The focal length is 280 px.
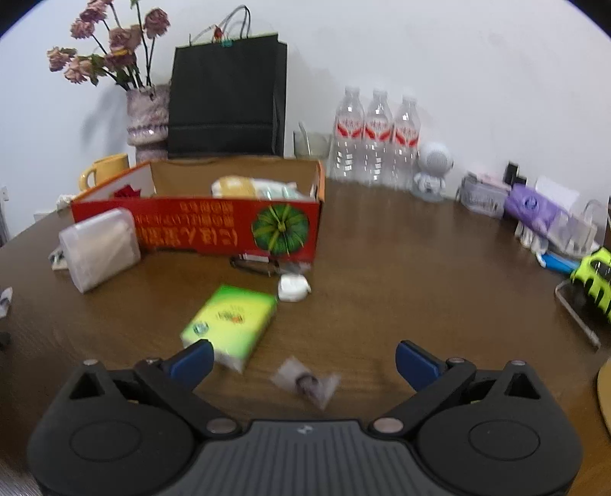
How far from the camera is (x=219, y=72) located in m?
0.457

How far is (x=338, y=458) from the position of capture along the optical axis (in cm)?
4.6

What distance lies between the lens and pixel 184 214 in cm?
27.6

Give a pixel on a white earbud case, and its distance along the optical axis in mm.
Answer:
[291, 287], 252 mm

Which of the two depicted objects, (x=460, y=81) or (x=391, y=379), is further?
(x=460, y=81)

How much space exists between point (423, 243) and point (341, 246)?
126 millimetres

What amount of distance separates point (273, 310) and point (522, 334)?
250 millimetres

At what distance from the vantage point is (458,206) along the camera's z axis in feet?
1.865

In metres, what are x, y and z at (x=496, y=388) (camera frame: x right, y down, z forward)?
(0.055, 0.033, 0.063)

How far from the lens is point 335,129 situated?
54.8 centimetres

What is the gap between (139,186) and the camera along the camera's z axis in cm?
42.7

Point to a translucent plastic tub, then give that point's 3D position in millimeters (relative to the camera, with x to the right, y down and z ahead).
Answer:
(99, 248), at (-207, -27, 230)

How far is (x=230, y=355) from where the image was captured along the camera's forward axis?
17.3 cm

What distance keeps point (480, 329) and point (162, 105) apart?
28.79 inches

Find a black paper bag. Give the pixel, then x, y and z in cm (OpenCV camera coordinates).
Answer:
(228, 99), at (-15.7, -35.7, 48.5)

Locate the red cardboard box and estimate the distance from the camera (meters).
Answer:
(199, 228), 0.285 meters

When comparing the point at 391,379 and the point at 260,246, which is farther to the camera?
the point at 260,246

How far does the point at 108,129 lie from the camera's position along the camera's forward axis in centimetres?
64.0

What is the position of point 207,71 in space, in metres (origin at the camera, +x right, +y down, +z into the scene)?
(-0.207, -0.427, 0.457)

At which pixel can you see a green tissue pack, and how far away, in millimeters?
(233, 320), 195 millimeters

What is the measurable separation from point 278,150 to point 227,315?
48.4 cm

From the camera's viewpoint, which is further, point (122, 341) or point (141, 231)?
point (141, 231)
